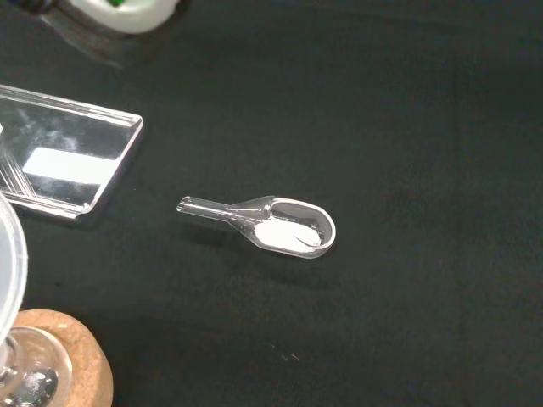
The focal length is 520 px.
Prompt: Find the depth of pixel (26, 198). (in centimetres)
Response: Around 35.8cm.

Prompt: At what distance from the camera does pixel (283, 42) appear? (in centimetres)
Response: Around 47.4cm.

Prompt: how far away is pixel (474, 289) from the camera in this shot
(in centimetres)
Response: Depth: 33.1cm.

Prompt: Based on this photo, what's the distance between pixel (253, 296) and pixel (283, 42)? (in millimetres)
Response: I get 256mm.

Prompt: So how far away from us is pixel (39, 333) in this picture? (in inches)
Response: About 10.4in from the camera.

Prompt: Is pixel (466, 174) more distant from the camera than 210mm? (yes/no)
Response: Yes

